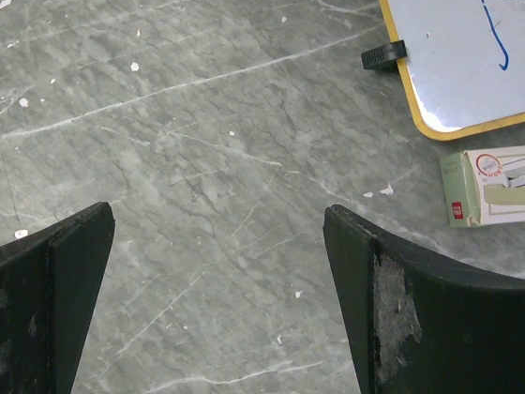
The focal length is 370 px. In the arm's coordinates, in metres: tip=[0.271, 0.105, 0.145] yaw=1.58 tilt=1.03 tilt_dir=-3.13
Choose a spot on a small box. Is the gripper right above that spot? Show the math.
Small box: pixel (484, 180)
Spot straight below the gripper: (228, 215)
Error right in the image ≈ 0.178 m
Error up in the image ≈ 0.024 m
Image right, in the arm's axes = (cos(yaw), sin(yaw)) = (cos(1.58), sin(1.58)) = (-0.009, 1.000)
Image up, in the arm's axes = (-sin(yaw), cos(yaw)) = (-1.000, -0.009)
Move = error right · image right + error up · image up = 0.178 · (-0.009, 1.000) + 0.024 · (-1.000, -0.009) = (-0.026, 0.178) m
Target = tip + move = (0.271, 0.105) + (-0.026, 0.178) = (0.245, 0.283) m
Distance to move = √((-0.026)² + 0.178²) = 0.180 m
Lined up (within 0.02 m)? 0.180 ≥ 0.02, so no
